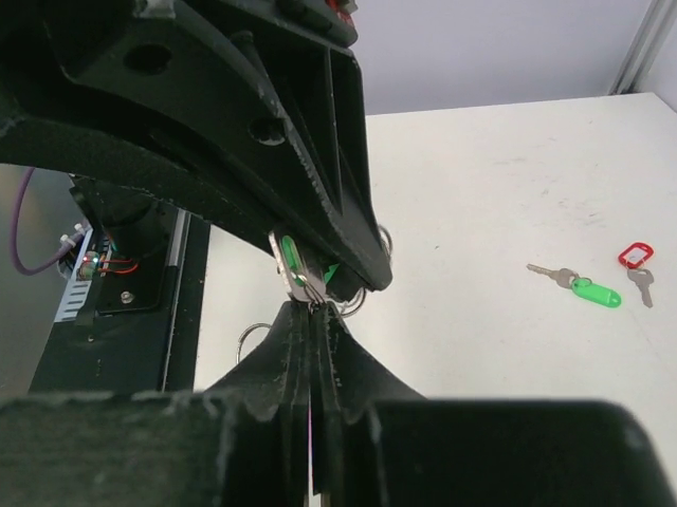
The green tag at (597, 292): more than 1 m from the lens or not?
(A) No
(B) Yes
(A) No

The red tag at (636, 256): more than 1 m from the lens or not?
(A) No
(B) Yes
(A) No

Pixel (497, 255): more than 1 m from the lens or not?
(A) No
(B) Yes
(A) No

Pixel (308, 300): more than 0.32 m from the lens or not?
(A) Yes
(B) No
(B) No

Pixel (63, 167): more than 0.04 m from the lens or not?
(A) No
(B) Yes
(B) Yes

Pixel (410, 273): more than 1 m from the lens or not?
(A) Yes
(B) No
(B) No

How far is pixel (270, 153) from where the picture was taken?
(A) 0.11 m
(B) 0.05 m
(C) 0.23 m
(A) 0.11 m

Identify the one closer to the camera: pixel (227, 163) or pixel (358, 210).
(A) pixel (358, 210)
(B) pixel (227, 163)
(B) pixel (227, 163)

